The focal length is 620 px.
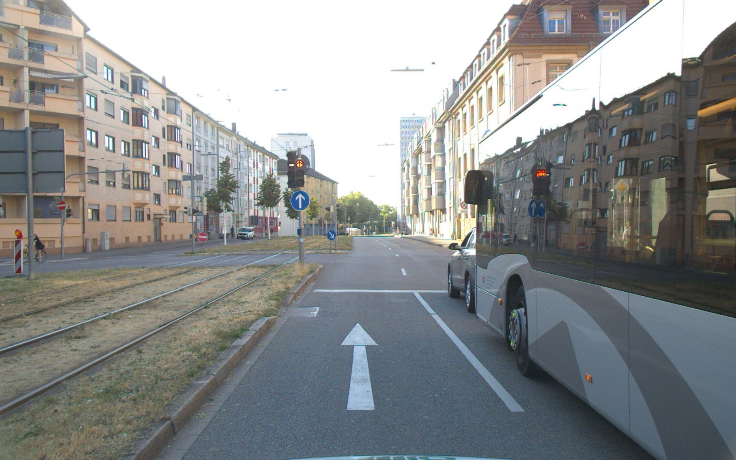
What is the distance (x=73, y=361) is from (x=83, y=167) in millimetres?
42602

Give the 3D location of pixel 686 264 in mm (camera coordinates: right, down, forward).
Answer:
(1654, 195, 3277)

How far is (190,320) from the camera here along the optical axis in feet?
33.4

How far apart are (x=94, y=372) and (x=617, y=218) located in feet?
17.9

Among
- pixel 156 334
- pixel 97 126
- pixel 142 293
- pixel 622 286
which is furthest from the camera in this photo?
pixel 97 126

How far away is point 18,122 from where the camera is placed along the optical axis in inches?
1685

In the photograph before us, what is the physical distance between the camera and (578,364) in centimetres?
502

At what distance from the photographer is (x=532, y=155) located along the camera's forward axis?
246 inches

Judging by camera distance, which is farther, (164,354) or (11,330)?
(11,330)

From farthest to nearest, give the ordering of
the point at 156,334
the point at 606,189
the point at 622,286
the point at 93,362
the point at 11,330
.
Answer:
the point at 11,330
the point at 156,334
the point at 93,362
the point at 606,189
the point at 622,286

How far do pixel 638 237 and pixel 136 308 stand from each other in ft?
29.8

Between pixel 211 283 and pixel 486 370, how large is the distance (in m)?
11.9

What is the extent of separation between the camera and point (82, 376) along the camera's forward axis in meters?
6.40

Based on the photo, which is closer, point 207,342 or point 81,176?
point 207,342

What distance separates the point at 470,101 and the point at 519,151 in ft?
146

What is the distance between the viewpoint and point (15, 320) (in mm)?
10753

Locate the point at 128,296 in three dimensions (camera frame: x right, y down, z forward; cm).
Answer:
(-568, 155, 1434)

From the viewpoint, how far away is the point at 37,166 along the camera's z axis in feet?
60.5

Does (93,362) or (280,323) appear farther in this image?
(280,323)

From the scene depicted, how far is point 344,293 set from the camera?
48.3 feet

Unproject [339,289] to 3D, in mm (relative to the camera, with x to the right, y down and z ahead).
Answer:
(-882, 1520, 15719)

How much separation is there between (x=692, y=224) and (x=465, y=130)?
51085 mm

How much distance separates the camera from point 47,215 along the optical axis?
42826 mm
